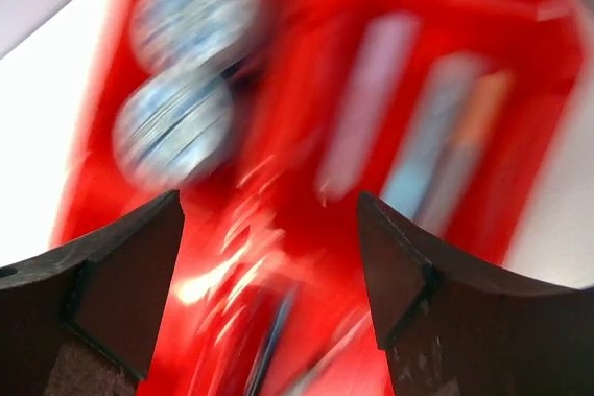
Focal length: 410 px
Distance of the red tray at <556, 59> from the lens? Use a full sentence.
The camera sees the red tray at <556, 59> at a depth of 0.179m.
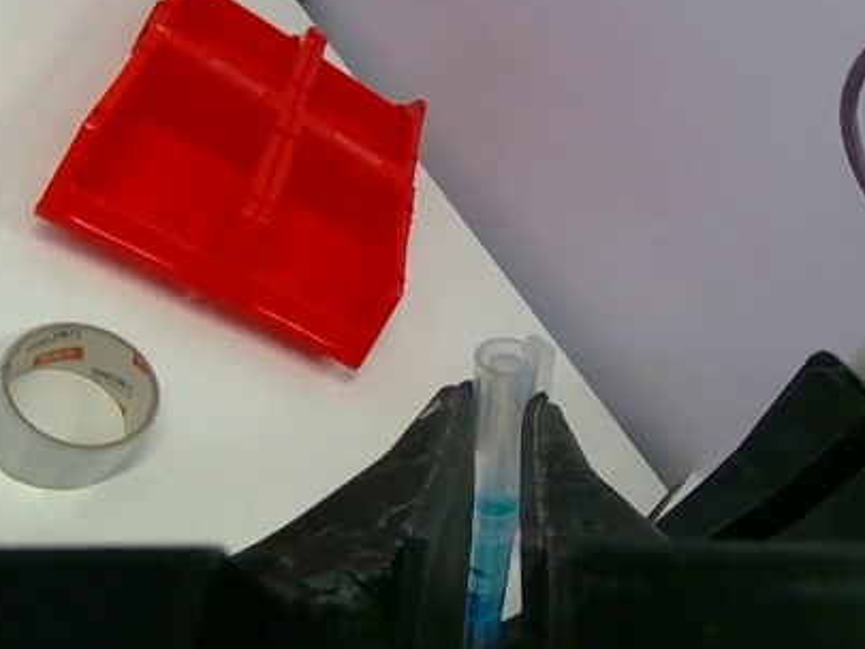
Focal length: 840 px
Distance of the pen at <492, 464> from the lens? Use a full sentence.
The camera sees the pen at <492, 464> at a depth of 0.153m.
